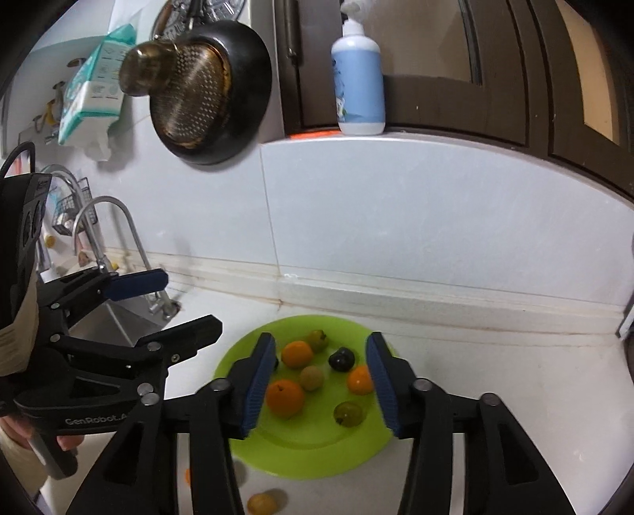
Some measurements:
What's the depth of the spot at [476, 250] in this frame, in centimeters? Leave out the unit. 26.6
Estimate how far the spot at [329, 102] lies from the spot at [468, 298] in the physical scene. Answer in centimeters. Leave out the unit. 33.8
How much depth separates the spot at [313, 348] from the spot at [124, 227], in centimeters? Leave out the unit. 19.0
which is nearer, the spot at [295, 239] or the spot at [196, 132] spot at [196, 132]
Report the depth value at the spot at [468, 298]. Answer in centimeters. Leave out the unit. 29.9
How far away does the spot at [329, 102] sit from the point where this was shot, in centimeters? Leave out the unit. 28.1
